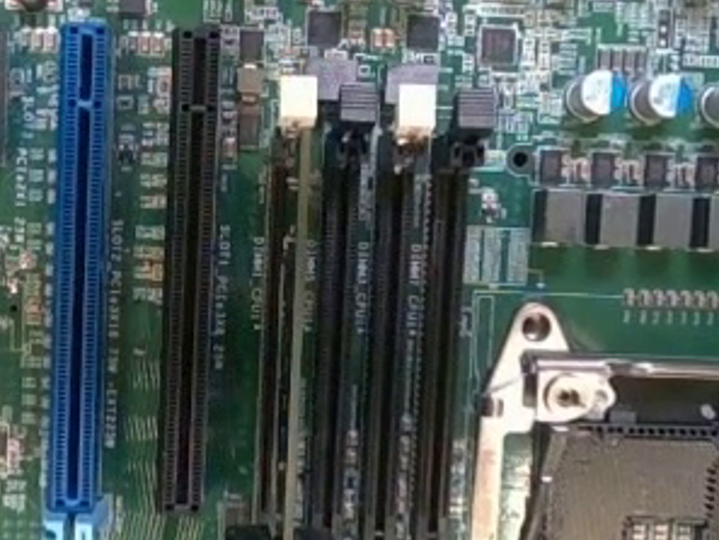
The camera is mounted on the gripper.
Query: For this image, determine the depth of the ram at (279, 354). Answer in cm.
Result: 18 centimetres
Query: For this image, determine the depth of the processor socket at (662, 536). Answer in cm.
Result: 20 centimetres
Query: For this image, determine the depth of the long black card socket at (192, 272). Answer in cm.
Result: 18 centimetres
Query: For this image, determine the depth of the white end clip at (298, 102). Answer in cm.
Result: 16 centimetres
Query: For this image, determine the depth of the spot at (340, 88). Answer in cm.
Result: 17 centimetres
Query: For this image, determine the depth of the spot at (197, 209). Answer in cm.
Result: 18 centimetres
